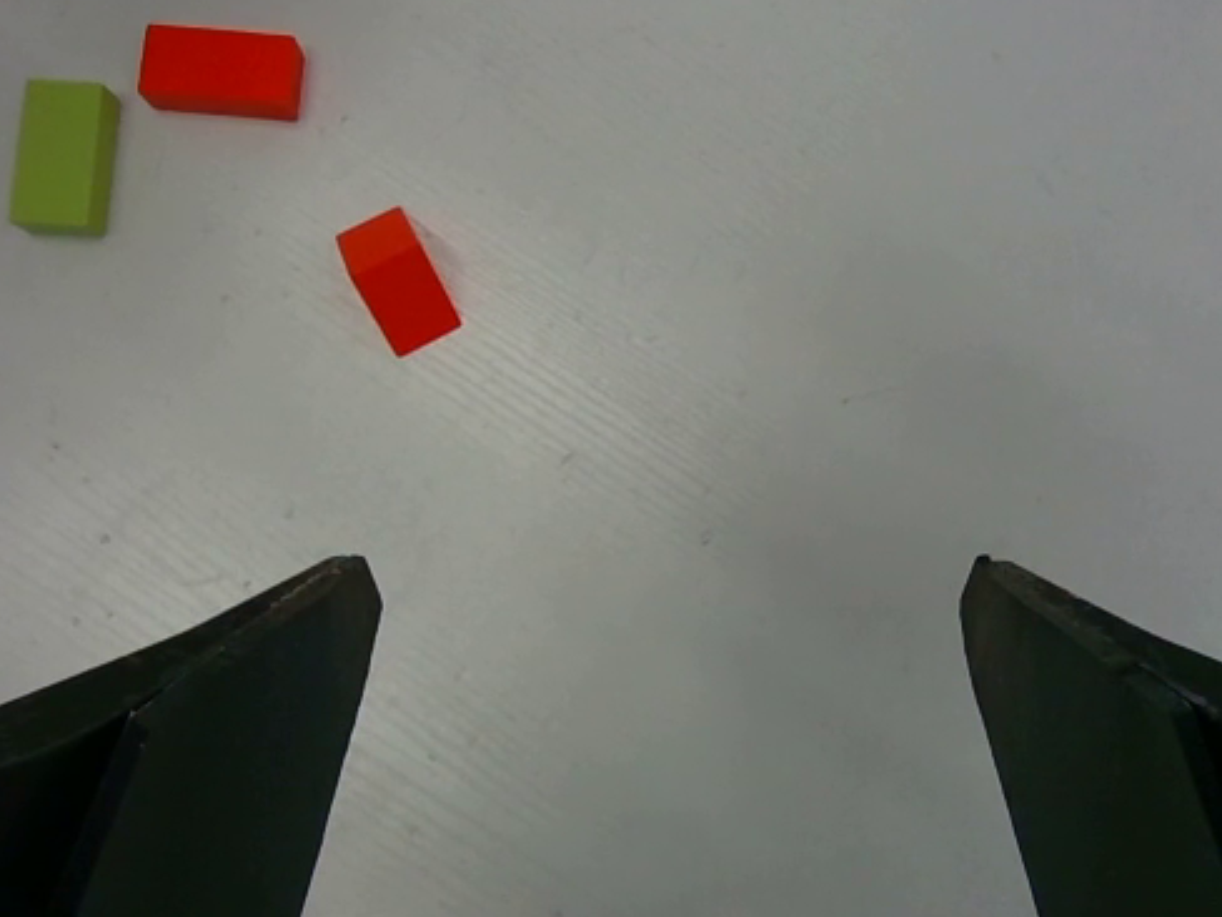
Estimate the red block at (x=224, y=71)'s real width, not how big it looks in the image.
1.1 inches
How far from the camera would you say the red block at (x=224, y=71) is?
12.9 inches
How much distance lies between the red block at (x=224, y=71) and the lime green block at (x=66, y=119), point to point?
2.1 inches
